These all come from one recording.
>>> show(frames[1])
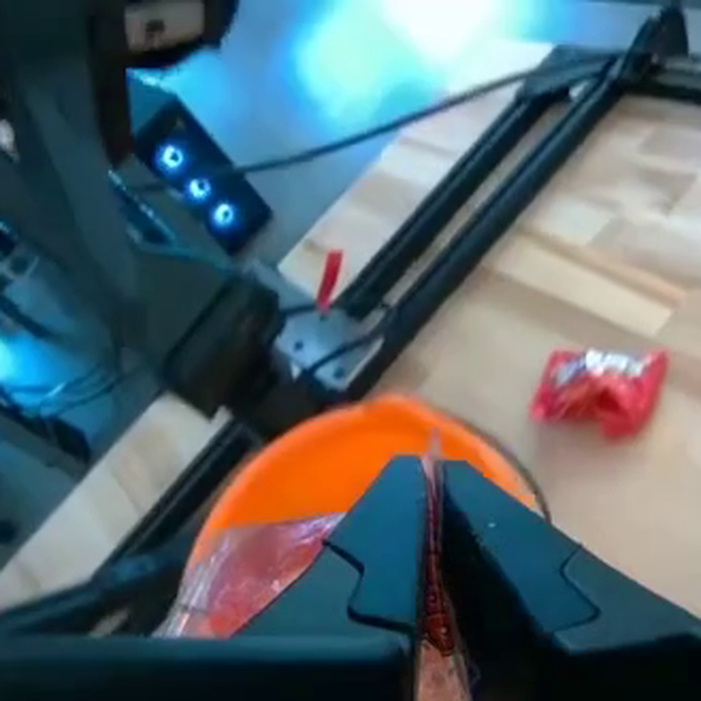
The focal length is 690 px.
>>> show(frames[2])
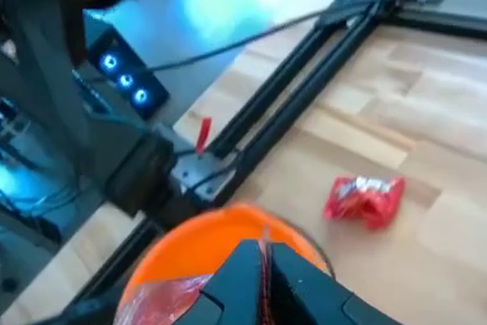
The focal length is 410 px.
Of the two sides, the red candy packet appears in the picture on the right.
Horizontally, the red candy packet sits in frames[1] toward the right.
